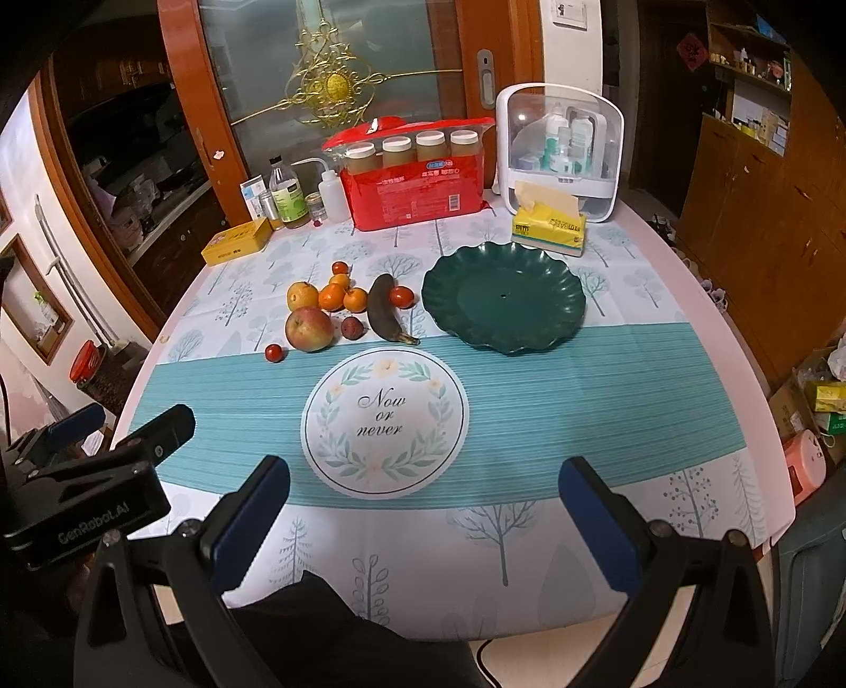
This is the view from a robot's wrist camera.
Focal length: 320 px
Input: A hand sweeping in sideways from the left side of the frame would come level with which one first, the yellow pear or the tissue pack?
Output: the yellow pear
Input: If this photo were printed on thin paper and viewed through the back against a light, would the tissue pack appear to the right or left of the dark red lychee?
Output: left
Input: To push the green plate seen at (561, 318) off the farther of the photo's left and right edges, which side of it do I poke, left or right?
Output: right
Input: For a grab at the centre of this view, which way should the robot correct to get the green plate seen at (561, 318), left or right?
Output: right
